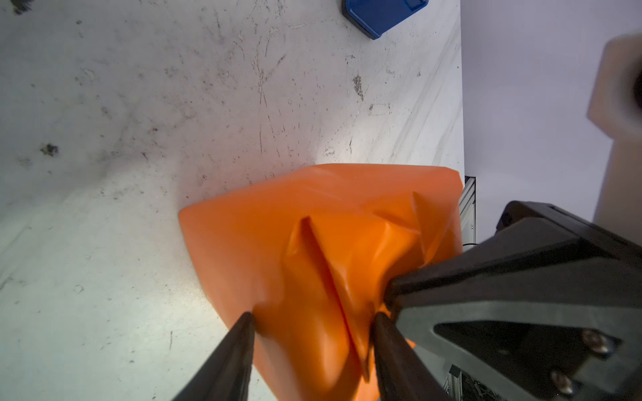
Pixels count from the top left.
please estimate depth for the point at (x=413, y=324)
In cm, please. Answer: 9.1 cm
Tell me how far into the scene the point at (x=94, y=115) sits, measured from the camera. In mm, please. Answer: 124 mm
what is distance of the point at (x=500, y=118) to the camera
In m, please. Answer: 0.510 m
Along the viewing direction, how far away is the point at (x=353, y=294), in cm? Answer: 7.8 cm
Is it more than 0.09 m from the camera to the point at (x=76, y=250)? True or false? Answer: true
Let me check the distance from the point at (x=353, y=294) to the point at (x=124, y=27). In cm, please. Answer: 17.8 cm
